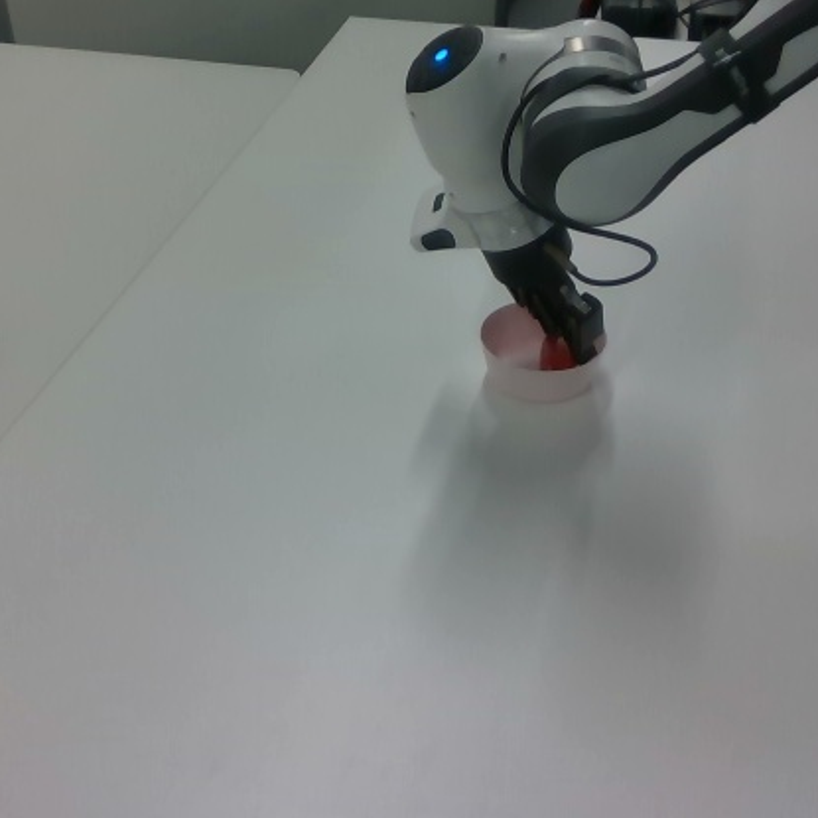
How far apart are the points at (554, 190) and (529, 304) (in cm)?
27.1
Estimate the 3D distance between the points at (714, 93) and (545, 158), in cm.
11.9
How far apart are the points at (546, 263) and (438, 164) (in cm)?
14.3
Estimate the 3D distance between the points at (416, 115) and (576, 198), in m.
0.151
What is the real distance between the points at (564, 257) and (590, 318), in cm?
5.8
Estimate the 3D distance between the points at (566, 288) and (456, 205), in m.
0.137
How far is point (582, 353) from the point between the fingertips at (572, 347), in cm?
4.2
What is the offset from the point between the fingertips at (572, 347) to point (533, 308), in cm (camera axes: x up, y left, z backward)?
3.7, 4.3, 2.4
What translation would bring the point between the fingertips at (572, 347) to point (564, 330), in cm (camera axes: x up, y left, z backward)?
1.6, 2.2, 6.1
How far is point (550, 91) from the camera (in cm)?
88.5
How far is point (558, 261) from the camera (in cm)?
103.6
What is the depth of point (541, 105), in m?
0.886
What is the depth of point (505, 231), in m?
0.994
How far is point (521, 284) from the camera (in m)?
1.047
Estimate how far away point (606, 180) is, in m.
0.844
